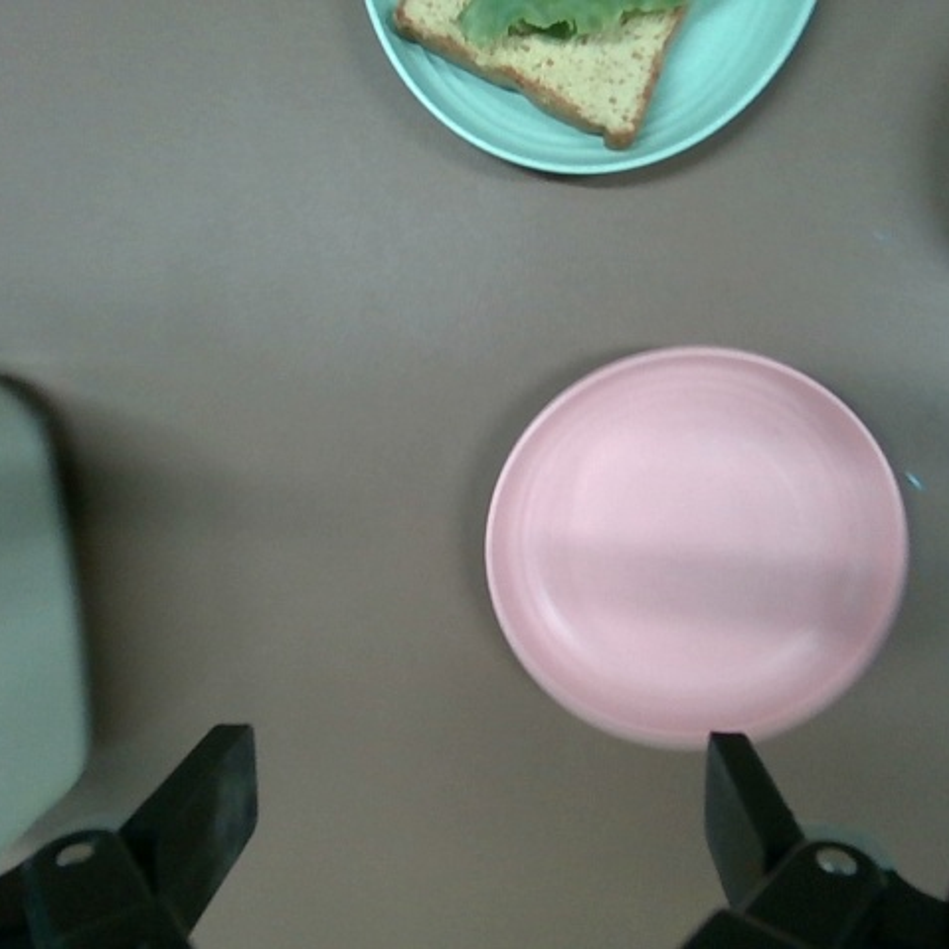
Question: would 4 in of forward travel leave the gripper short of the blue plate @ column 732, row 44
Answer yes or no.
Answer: Yes.

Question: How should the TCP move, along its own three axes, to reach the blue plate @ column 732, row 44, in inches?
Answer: Shift 4 in right, 9 in up and 8 in forward.

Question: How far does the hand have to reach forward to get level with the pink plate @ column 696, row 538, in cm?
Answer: 23 cm more.

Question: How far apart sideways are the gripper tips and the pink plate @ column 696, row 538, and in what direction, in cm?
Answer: Should be 9 cm right.

